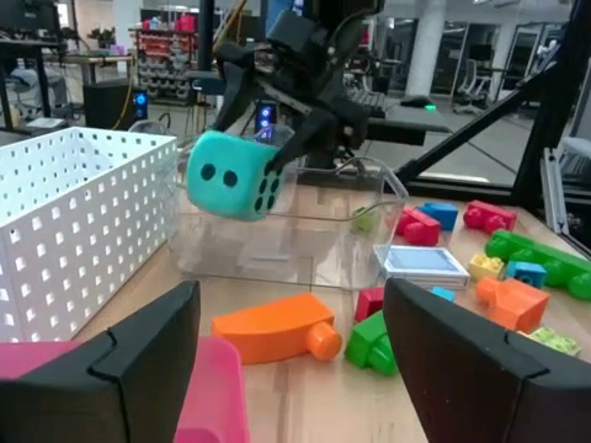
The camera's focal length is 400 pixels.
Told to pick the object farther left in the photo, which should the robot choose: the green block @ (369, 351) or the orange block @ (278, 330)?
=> the orange block
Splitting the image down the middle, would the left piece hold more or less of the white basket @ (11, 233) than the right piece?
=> more
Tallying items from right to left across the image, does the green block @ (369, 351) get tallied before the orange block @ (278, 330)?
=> yes
